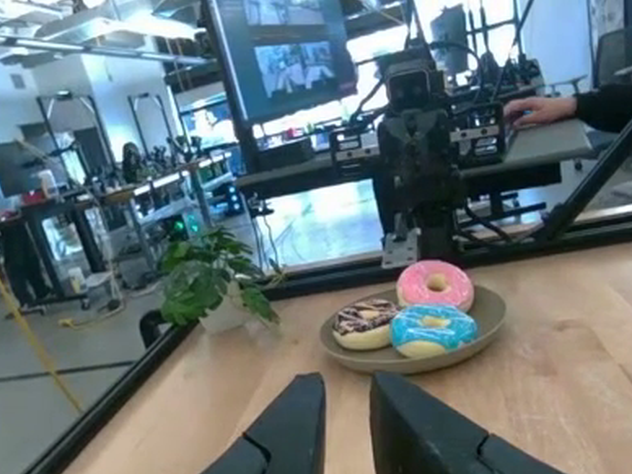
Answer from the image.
distance from fingertips to the grey plate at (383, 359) (inches): 16.6
fingertip distance (the blue-iced donut) (inches): 16.3
